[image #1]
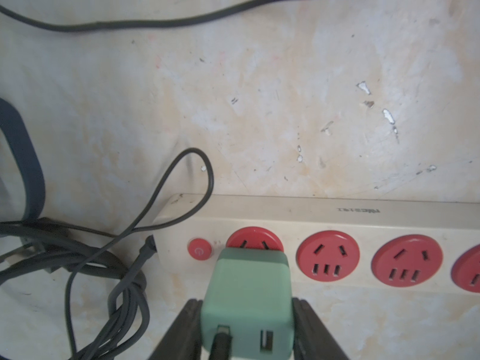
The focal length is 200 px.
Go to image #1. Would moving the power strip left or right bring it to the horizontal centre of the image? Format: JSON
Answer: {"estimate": "left"}
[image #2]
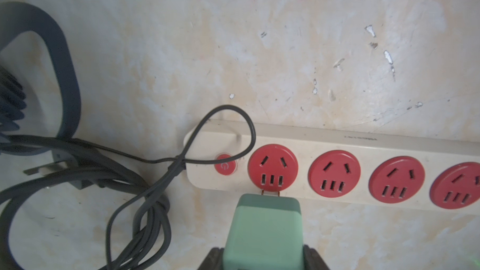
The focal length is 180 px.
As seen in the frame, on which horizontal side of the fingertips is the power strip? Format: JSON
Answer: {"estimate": "right"}
